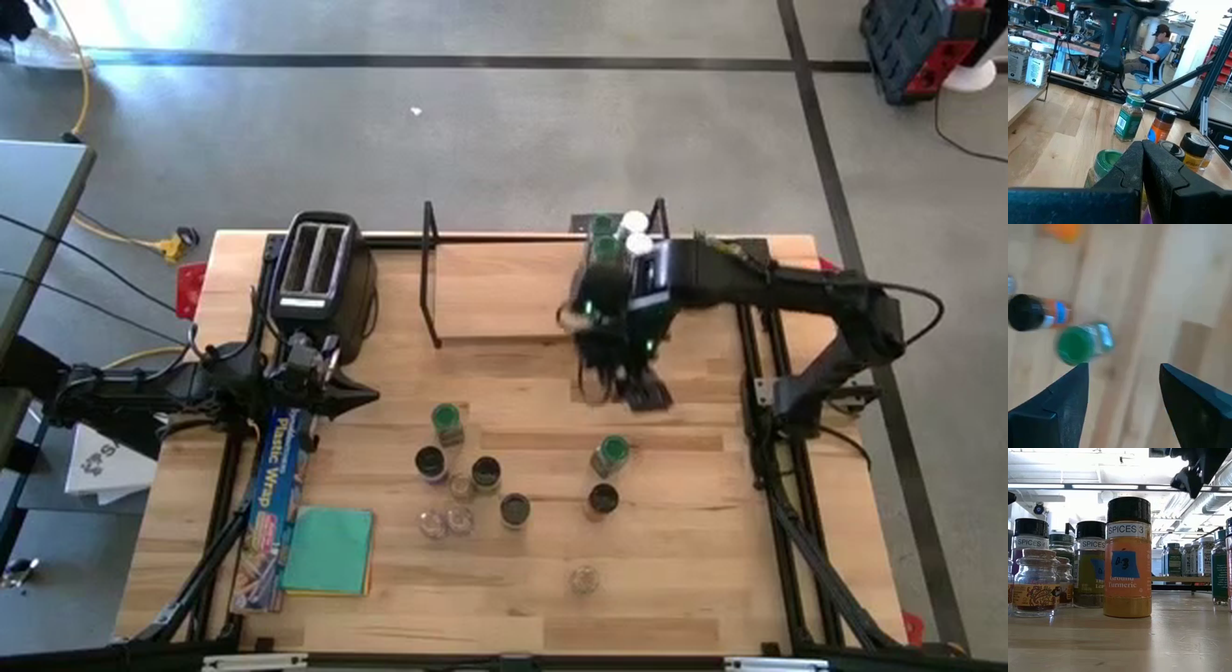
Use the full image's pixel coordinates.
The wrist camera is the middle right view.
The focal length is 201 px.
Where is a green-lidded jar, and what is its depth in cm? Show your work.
Position in the image: (1082, 345)
Endpoints: (1081, 325), (1087, 362)
Size in the image = √((1087 - 1081)² + (362 - 325)²) = 37 px
Real size ≈ 4.2 cm
Depth = focal length × real size / size in the image = 201 × 4.2 / 37 = 22.8 cm
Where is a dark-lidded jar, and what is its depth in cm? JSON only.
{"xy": [1026, 312], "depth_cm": 23.2}
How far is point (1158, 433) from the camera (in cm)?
31.5
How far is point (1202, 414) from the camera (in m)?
0.066
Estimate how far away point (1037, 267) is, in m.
0.335
